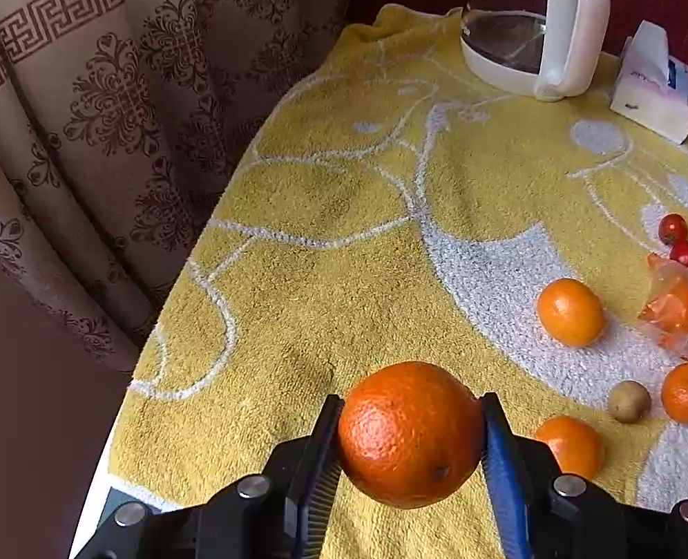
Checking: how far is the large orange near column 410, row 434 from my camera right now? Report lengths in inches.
~3.7 in
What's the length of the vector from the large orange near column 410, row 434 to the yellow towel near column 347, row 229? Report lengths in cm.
~22.1 cm
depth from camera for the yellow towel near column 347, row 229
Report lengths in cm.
~30.1 cm
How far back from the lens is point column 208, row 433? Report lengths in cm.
~22.1 cm
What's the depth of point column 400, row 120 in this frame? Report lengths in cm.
~35.1 cm
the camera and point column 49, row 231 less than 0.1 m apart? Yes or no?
no
